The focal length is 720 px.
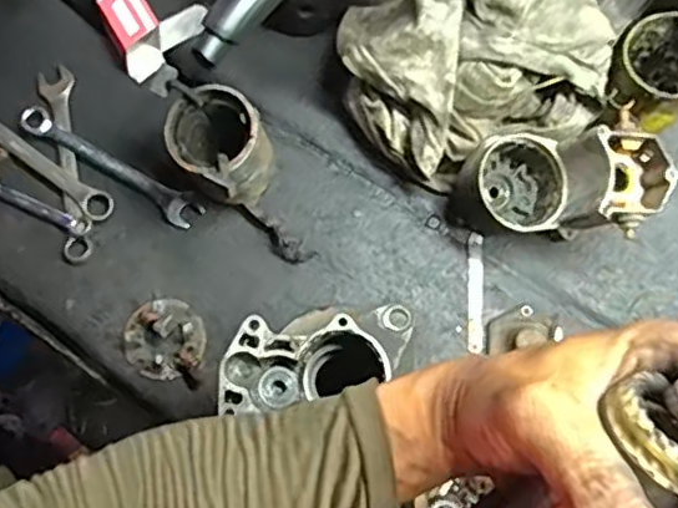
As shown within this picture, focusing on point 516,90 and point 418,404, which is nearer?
point 418,404

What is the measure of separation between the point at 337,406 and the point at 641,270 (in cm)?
42.3

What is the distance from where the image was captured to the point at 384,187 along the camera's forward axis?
68.9 centimetres

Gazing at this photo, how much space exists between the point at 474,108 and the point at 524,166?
88 mm

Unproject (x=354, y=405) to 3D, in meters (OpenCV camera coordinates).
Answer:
(0.007, 0.071, 0.339)

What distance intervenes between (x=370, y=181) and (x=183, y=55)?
23.2 centimetres

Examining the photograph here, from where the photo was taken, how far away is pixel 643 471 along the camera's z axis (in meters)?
0.248

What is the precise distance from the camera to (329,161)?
0.699 metres

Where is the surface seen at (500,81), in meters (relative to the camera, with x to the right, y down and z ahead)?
(0.127, -0.136, 0.578)

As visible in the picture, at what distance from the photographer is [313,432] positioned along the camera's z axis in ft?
1.114

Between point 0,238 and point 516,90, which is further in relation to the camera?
point 0,238

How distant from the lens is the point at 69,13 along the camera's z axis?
72.9 centimetres

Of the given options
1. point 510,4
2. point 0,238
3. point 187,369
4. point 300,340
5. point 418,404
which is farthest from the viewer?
point 0,238

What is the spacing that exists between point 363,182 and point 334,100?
91mm

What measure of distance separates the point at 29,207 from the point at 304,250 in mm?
276

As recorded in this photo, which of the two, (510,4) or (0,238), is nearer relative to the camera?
(510,4)

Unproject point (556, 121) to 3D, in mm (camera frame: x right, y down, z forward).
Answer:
(182, -111, 618)

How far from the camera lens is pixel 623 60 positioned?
61.2 centimetres

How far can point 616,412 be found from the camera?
25.9 cm

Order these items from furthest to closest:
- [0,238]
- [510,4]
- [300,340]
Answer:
[0,238] > [510,4] > [300,340]

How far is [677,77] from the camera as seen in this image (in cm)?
65.6

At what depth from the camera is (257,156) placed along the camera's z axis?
0.609 m

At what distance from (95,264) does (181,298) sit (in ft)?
0.295
